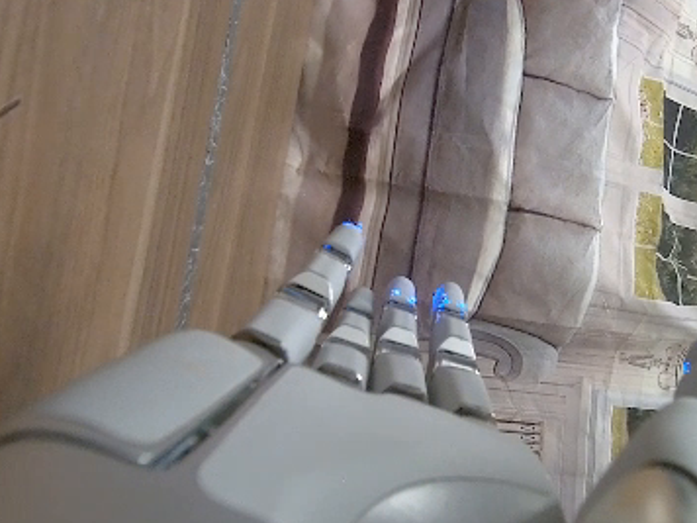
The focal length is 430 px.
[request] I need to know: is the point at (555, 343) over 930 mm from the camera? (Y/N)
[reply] N
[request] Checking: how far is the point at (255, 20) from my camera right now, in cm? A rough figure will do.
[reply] 44
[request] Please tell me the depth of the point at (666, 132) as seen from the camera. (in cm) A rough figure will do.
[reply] 64
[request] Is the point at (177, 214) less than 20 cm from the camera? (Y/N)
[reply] N
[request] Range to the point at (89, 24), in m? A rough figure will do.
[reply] 0.23
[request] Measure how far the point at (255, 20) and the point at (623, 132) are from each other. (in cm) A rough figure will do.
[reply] 51
